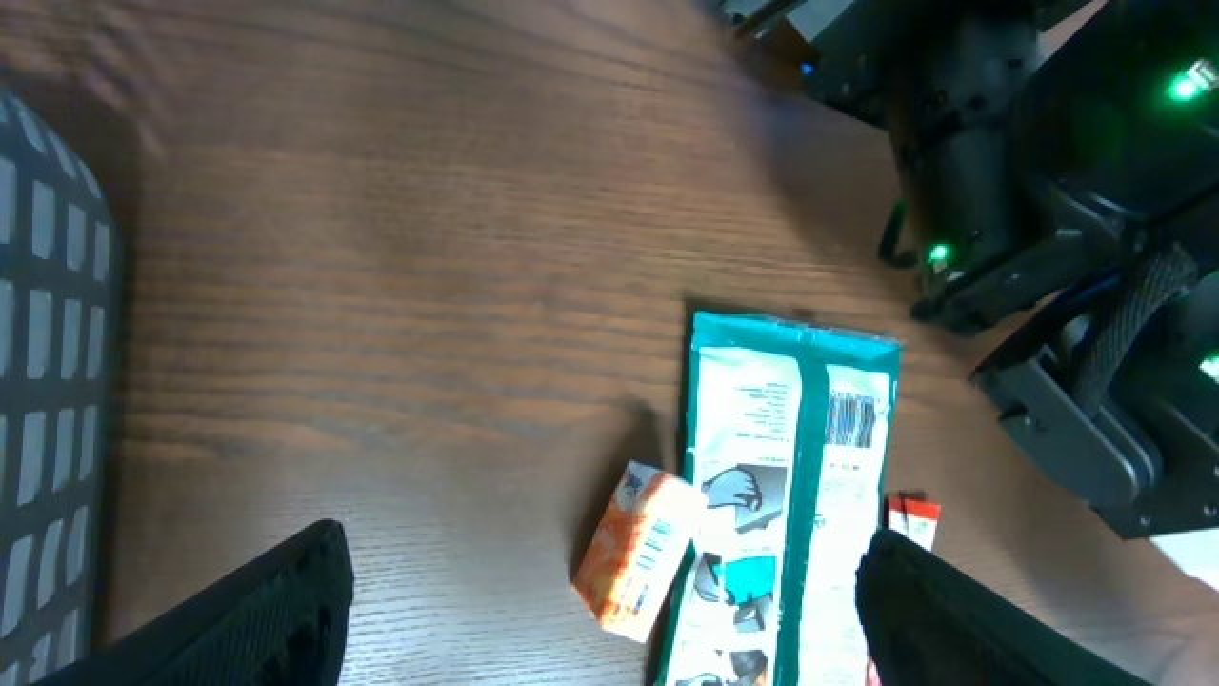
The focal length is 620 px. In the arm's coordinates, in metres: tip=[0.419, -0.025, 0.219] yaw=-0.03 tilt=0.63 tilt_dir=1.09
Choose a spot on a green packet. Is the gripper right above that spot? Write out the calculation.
Green packet: pixel (793, 382)
Where the gripper would land: (473, 453)
Gap right in the picture ≈ 0.170 m
Gap up in the picture ≈ 0.039 m
Picture right, in the arm's axes = (cos(yaw), sin(yaw)) = (cos(-0.03), sin(-0.03)) = (1.000, -0.030)
Picture up, in the arm's axes = (-sin(yaw), cos(yaw)) = (0.030, 1.000)
Move = gap right × picture right + gap up × picture up = 0.170 × (1.000, -0.030) + 0.039 × (0.030, 1.000) = (0.171, 0.034) m
Goal = tip + move = (0.419, -0.025) + (0.171, 0.034) = (0.590, 0.009) m
Length of the move = √(0.171² + 0.034²) = 0.174 m
Lined up (within 0.02 m)? 0.174 ≥ 0.02, so no
